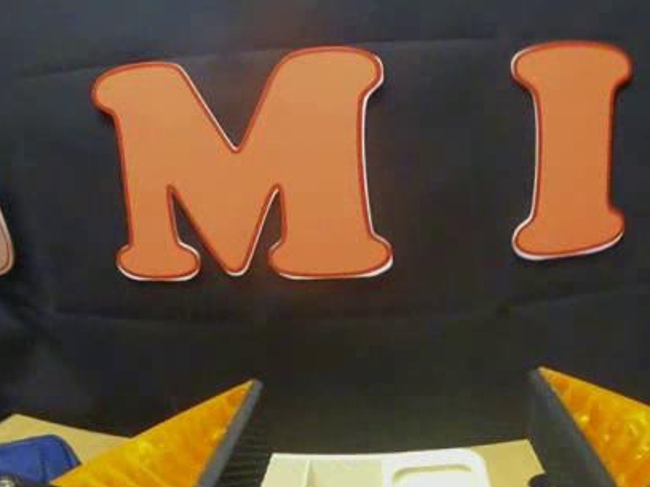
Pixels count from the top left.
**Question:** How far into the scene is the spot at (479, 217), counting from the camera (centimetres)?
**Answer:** 60 cm.

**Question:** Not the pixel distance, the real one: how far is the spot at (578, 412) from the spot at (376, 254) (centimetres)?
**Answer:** 50 cm.

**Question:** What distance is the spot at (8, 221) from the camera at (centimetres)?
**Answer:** 65 cm.

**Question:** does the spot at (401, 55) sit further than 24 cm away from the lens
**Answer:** Yes.

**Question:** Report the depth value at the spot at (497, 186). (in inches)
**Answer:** 23 in.

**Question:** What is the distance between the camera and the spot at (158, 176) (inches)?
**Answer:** 23 in.

